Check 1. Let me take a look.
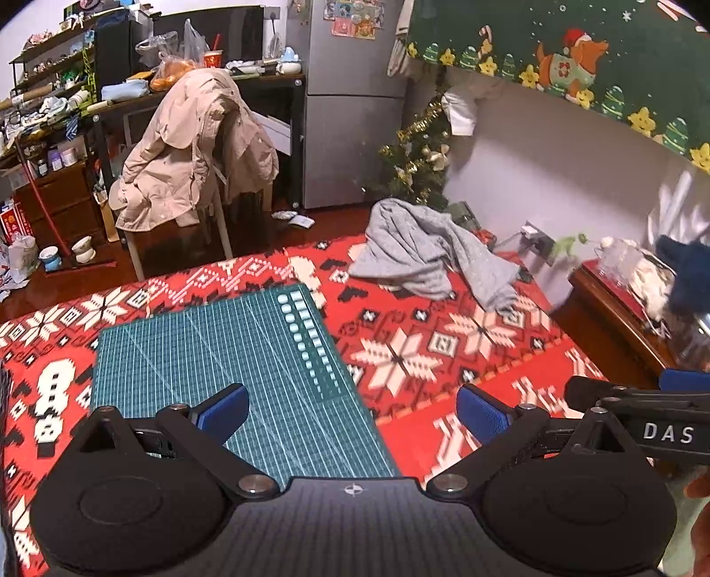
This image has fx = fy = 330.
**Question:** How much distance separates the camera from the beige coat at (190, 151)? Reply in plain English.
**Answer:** The image puts the beige coat at (190, 151) at a depth of 32.7 inches.

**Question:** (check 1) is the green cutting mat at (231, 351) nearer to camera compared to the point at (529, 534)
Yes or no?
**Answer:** no

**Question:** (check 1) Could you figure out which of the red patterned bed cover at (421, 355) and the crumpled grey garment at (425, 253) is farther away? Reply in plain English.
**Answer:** Comparing the red patterned bed cover at (421, 355) with the crumpled grey garment at (425, 253), the object at greater depth is the crumpled grey garment.

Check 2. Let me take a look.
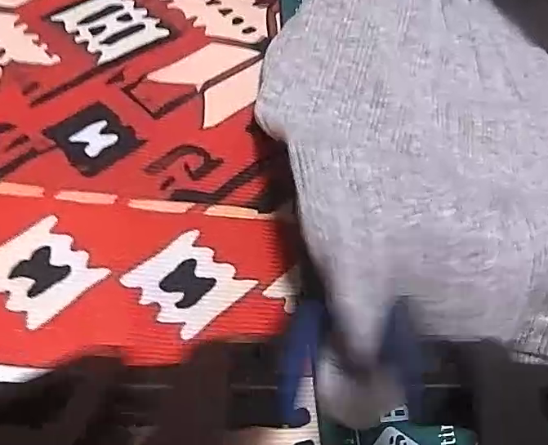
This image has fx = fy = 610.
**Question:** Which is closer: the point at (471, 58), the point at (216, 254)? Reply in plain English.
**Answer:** Between the point at (471, 58) and the point at (216, 254), the one more in the foreground is the point at (216, 254).

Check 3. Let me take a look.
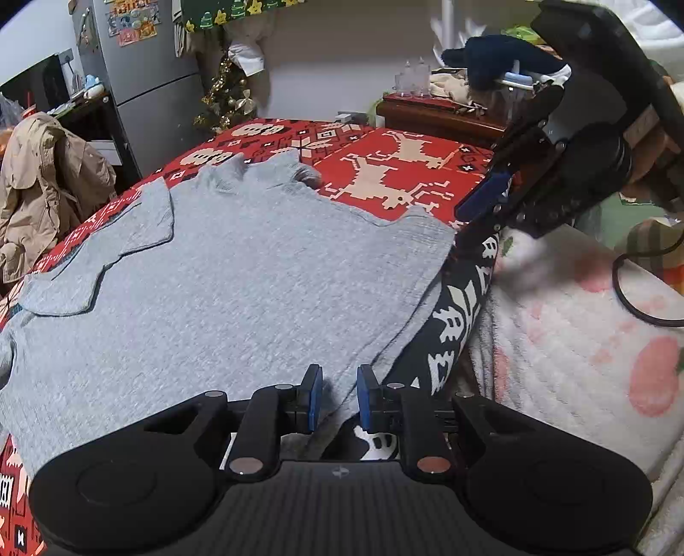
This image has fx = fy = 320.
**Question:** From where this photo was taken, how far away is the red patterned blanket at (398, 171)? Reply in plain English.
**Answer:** The red patterned blanket at (398, 171) lies at roughly 14.0 inches from the camera.

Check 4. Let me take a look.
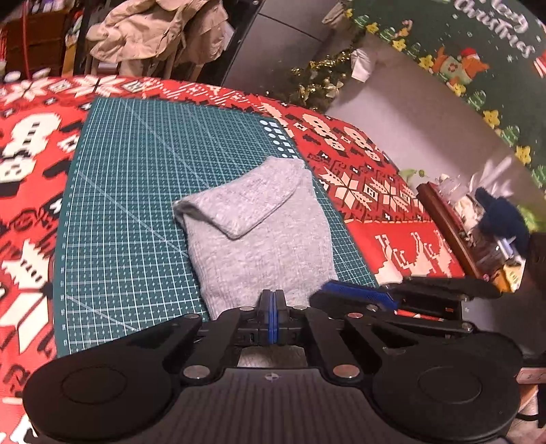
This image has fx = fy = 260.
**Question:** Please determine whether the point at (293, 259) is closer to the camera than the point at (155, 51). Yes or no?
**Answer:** yes

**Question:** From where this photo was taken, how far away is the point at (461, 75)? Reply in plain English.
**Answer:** The camera sees the point at (461, 75) at a depth of 24.9 inches.

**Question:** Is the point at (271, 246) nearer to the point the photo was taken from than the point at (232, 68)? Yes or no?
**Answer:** yes

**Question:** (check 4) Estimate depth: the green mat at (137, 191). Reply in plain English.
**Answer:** Along the camera's viewing axis, the green mat at (137, 191) is 7.9 inches out.

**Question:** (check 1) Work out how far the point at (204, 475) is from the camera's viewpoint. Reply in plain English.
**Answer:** The depth at the point at (204, 475) is 2.3 inches.

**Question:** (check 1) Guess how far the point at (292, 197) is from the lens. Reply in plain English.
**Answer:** The distance from the camera to the point at (292, 197) is 65.2 inches.

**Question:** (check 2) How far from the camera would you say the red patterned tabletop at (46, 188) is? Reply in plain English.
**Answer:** The z-distance from the camera to the red patterned tabletop at (46, 188) is 6.9 inches.

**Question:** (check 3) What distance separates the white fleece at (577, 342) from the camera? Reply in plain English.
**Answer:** Along the camera's viewing axis, the white fleece at (577, 342) is 6.7 inches out.

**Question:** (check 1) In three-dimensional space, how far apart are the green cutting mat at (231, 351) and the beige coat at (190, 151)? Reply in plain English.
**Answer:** The actual distance between the green cutting mat at (231, 351) and the beige coat at (190, 151) is close to 31.4 inches.

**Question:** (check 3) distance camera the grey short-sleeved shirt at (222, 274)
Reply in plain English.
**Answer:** Along the camera's viewing axis, the grey short-sleeved shirt at (222, 274) is 9.9 inches out.

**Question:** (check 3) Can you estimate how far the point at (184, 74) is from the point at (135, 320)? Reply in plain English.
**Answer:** A straight line from the point at (135, 320) to the point at (184, 74) would be 65.0 inches long.

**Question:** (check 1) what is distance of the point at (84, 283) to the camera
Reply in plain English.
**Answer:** Measured from the camera, the point at (84, 283) is 46.1 inches away.

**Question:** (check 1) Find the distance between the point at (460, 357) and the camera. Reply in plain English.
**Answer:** The point at (460, 357) lies at roughly 14.8 inches from the camera.

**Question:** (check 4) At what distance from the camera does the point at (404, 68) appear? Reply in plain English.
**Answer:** The range from the camera to the point at (404, 68) is 37.7 inches.

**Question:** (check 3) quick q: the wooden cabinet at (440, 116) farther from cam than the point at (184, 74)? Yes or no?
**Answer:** no

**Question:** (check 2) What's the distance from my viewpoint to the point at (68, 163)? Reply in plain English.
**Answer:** The point at (68, 163) sits 7.2 inches from the camera.

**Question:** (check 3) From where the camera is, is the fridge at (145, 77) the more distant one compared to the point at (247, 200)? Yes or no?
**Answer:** yes

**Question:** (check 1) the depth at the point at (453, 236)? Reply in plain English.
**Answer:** The distance from the camera to the point at (453, 236) comes out to 18.4 inches.

